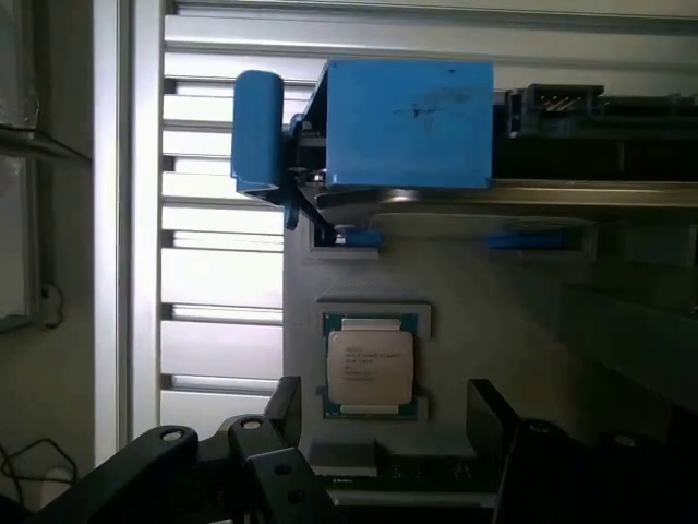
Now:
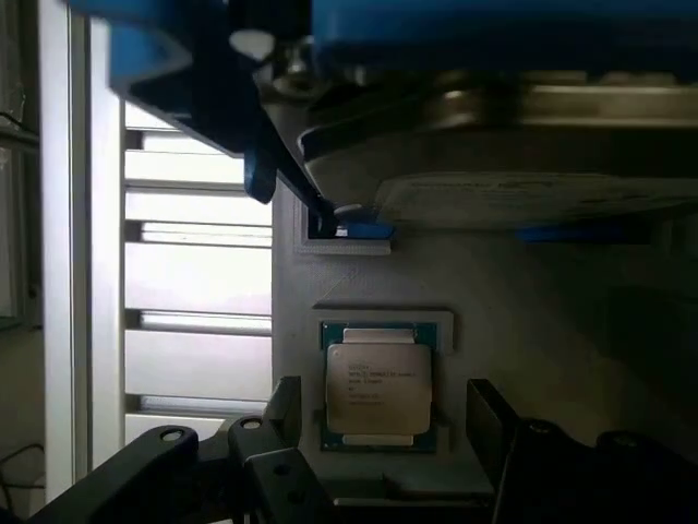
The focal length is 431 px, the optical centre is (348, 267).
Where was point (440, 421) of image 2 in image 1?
[419, 394]
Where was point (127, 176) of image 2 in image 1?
[163, 193]
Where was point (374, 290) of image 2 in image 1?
[367, 288]
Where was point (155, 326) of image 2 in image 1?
[184, 318]
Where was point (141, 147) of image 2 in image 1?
[174, 170]
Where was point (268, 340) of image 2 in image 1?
[280, 329]
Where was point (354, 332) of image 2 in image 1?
[351, 321]
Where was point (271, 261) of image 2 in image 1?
[282, 263]
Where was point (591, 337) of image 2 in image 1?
[545, 326]
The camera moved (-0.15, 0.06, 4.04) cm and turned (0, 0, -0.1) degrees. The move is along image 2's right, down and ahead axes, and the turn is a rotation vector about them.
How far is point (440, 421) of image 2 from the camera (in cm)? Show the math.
In image 1: (419, 394)
Lens distortion: small
Corrected for the turn = (419, 394) rotated by (0, 0, 0.1) degrees = (419, 394)
Disparity in y = 394 - 421 = -27 px
Pixels from centre = 394 - 267 = 127 px
Depth = (focal length * move down - pixels from centre * move ahead) / disparity = (431 * 0.06 - 127 * 4.04) / (-27) = (25.86 - 513.08) / (-27) = -487.22 / (-27) = 18.0 cm
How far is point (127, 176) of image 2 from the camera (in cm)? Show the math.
In image 1: (163, 193)
Lens distortion: small
Corrected for the turn = (163, 193) rotated by (0, 0, 0.1) degrees = (163, 193)
Disparity in x = 163 - 127 = 36 px
Pixels from centre = 163 - 348 = -185 px
Depth = (focal length * move right - pixels from centre * move ahead) / disparity = (431 * (-0.15) - (-185) * 4.04) / 36 = (-64.65 - (-747.4)) / 36 = 682.75 / 36 = 19.0 cm
